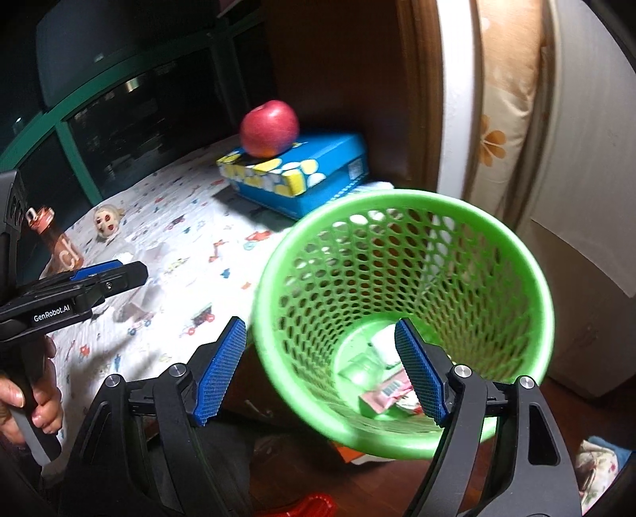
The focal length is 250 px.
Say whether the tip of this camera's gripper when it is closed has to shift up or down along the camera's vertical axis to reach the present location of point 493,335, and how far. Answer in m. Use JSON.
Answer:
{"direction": "down", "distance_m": 0.055}

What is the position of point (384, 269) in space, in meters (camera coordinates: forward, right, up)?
(0.345, 0.093, -0.018)

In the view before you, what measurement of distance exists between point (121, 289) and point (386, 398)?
1.058 ft

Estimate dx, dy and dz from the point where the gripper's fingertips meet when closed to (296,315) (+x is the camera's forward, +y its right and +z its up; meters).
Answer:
(0.118, -0.025, -0.024)

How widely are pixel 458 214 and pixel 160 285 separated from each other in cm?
42.6

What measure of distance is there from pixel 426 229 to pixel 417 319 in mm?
182

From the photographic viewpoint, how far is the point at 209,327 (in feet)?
0.82

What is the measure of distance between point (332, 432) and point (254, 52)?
0.89 meters

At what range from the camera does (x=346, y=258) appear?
1.037ft

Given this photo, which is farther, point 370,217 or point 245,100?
point 245,100

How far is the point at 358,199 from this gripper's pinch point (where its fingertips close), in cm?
18.2

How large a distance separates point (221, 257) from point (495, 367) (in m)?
0.37

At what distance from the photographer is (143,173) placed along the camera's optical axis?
0.67 m

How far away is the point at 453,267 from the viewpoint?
0.958 feet

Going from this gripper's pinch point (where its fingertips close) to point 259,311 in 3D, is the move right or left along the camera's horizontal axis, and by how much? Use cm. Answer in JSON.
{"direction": "left", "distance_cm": 5.0}

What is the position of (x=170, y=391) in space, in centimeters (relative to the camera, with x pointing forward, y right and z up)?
(6.0, -4.8, -4.4)

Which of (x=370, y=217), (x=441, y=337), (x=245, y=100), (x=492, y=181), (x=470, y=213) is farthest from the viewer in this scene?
(x=245, y=100)

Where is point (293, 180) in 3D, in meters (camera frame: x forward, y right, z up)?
(0.287, -0.032, 0.092)

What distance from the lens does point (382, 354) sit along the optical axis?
37.3 cm

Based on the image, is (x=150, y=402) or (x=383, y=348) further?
(x=383, y=348)

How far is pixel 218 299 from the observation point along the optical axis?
277 millimetres

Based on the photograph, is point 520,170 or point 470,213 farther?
point 520,170

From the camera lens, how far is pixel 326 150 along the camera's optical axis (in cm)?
31.0

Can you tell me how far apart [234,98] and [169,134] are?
277mm

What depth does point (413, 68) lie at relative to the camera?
0.733 ft

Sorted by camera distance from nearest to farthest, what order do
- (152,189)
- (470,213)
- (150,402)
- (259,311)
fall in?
(150,402) → (259,311) → (470,213) → (152,189)

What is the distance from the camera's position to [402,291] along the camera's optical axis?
37.2cm
